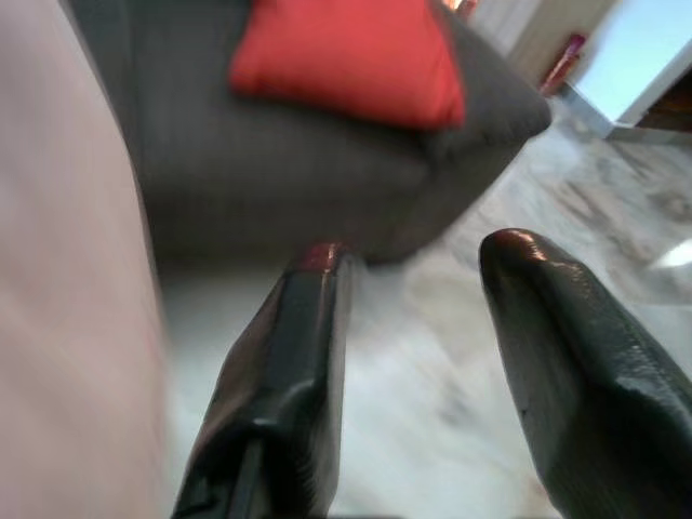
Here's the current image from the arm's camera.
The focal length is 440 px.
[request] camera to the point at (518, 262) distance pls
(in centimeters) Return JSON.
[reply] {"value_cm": 8.0}
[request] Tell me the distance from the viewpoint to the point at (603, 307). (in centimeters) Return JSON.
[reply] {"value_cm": 6.5}
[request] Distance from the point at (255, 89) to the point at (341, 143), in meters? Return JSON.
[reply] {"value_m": 0.171}
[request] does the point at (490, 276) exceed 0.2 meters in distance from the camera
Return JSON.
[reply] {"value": false}
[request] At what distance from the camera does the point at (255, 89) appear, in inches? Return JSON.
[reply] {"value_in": 26.5}
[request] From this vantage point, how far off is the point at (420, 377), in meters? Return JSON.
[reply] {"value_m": 0.979}
